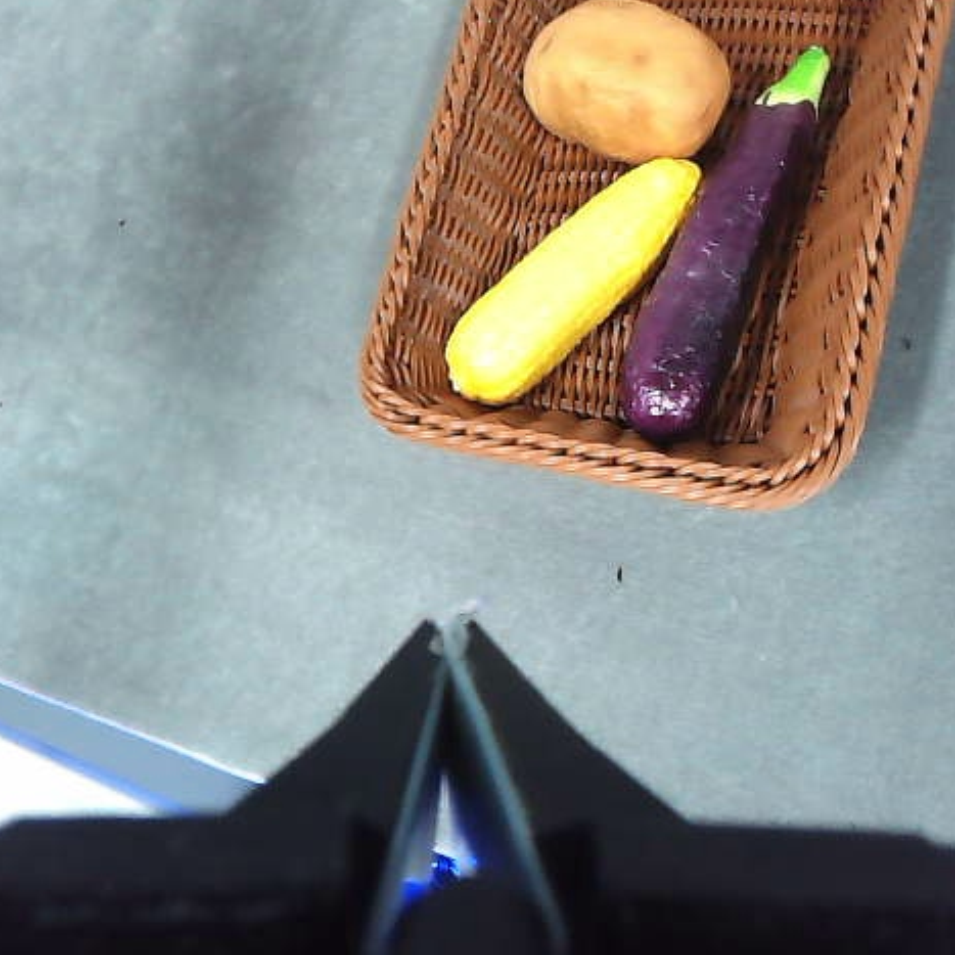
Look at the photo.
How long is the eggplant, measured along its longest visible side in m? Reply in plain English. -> The actual length of the eggplant is close to 0.16 m.
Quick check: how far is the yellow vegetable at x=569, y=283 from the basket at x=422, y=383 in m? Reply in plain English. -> Measured point to point, the yellow vegetable and the basket are 0.07 m apart.
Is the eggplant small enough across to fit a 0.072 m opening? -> yes
